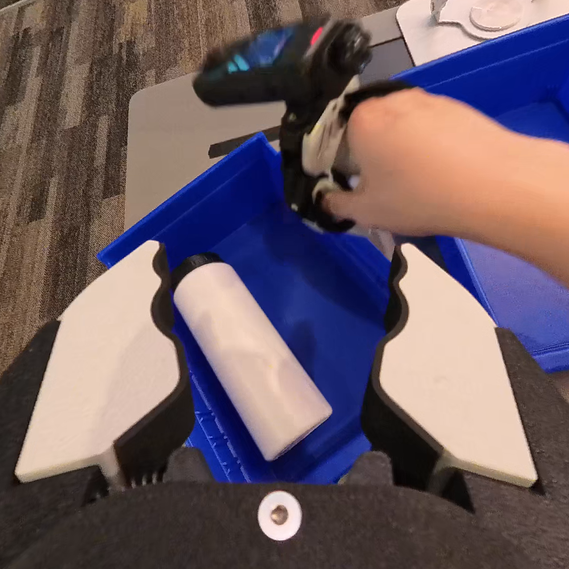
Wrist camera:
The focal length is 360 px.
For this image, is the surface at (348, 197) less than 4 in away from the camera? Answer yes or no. No
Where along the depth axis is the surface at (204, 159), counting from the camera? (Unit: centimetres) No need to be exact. 50
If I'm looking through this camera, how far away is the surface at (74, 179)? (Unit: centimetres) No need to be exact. 160
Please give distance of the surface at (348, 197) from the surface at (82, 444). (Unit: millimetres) 203
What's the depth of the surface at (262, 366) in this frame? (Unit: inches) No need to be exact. 13
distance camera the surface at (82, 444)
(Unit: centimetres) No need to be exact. 6
